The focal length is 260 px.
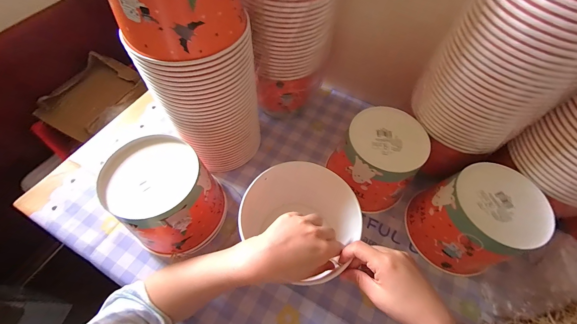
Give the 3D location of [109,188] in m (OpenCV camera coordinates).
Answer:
(-0.244, 0.036, 0.348)

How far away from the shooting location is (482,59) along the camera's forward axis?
30.6 cm

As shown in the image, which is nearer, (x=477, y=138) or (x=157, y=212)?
(x=157, y=212)

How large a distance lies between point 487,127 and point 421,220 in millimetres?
177

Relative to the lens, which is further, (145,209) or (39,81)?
(39,81)

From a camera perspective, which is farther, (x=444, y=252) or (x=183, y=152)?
(x=444, y=252)

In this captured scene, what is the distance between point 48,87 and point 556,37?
1250mm

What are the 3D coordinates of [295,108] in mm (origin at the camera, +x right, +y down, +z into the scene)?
(15, -116, 554)

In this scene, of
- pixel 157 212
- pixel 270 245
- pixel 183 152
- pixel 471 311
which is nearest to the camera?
pixel 270 245

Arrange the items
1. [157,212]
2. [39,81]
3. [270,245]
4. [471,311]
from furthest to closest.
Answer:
[39,81] > [471,311] > [157,212] > [270,245]

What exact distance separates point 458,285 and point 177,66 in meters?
0.545

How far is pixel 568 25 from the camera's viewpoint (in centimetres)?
23.8

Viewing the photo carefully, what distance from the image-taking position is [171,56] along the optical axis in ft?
0.968

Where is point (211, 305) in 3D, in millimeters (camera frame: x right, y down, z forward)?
(-120, 224, 398)

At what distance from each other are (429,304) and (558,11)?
11.96 inches

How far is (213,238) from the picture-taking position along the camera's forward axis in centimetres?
45.8

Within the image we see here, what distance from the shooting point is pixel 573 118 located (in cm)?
32.4

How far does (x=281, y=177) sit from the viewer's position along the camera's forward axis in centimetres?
37.8

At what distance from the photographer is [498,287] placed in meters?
0.434

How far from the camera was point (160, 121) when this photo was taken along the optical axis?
576mm

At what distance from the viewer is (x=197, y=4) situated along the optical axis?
0.862ft

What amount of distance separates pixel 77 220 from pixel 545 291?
776 mm

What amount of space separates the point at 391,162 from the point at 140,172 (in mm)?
370
